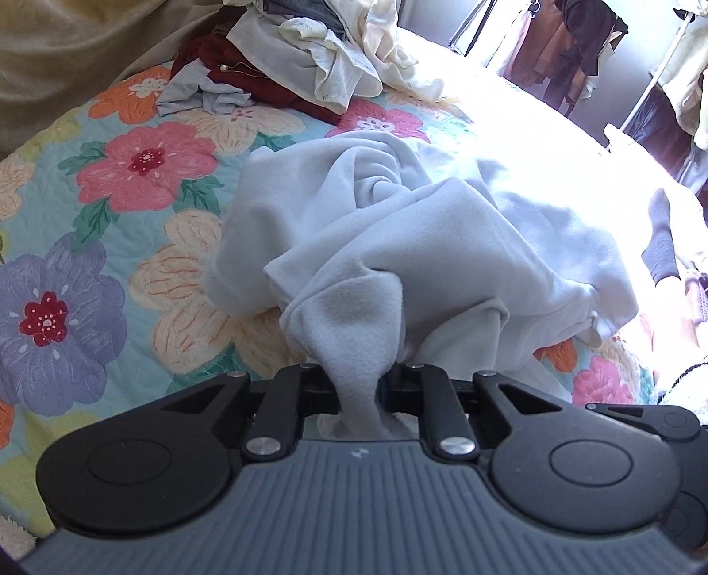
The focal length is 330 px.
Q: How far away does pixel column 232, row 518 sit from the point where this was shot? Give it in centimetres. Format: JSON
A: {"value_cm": 4.0}
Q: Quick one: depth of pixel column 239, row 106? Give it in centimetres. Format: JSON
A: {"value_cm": 38.6}
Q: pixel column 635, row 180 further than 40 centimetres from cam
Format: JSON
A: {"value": true}
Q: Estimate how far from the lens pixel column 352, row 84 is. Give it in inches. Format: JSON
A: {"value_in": 16.1}
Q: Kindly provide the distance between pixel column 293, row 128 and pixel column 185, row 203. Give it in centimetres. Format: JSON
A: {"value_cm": 17.4}
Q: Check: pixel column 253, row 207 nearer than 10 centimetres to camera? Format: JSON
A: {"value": false}
